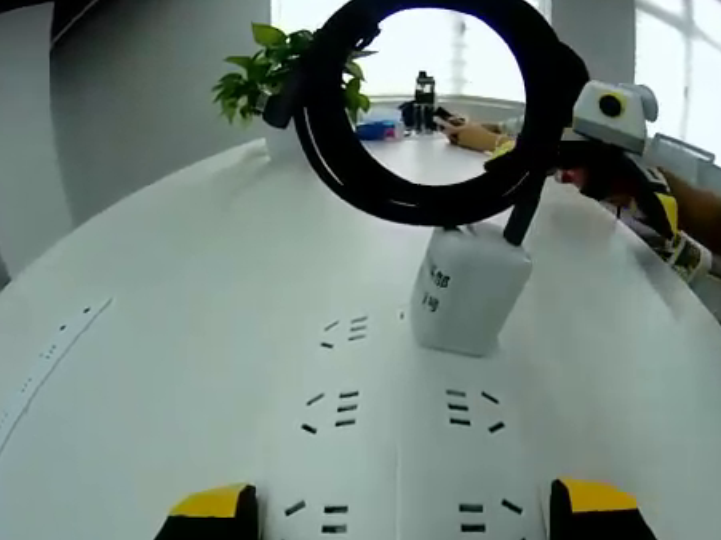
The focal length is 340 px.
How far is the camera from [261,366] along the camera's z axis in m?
0.178

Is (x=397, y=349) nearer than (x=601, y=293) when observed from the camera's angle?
Yes

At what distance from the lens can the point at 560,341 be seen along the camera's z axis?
174 mm

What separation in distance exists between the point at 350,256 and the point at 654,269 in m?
0.303

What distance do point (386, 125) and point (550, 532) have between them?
1031 mm

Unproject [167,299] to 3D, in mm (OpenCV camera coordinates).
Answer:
(-167, 18, 258)

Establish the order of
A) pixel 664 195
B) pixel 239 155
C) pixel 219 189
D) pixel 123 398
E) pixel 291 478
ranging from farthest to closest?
pixel 239 155, pixel 219 189, pixel 664 195, pixel 123 398, pixel 291 478

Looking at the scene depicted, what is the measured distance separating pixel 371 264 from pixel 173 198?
54.4 cm

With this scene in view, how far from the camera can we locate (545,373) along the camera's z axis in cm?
15.4

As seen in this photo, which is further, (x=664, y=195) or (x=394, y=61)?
(x=394, y=61)

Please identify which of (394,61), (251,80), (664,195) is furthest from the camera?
(394,61)

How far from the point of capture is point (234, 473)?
12.0 centimetres

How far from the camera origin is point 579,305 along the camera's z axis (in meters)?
0.203

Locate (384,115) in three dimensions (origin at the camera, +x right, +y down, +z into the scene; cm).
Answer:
(6.6, -50.9, 102.8)

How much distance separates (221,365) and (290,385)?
50mm

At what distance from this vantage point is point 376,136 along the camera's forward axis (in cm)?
97.3

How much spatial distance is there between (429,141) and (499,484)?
0.973 metres

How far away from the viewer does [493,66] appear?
5.678 feet

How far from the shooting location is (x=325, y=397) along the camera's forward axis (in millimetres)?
124

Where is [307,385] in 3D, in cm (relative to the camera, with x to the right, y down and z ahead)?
(-2.2, 4.6, 13.1)

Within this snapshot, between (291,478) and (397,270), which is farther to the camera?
(397,270)

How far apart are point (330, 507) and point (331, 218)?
1.055 ft

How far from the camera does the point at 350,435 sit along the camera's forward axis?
0.343 feet
